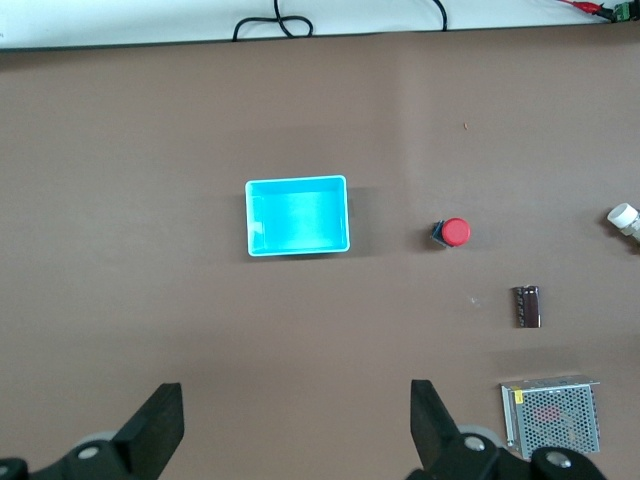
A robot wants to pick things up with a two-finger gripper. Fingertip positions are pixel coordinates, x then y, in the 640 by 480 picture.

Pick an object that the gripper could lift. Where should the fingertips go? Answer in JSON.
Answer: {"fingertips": [[512, 307], [541, 306]]}

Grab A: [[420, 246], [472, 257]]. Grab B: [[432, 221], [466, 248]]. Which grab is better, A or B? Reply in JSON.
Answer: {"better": "B", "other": "slips"}

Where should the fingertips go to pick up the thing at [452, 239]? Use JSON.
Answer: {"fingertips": [[444, 213], [455, 253]]}

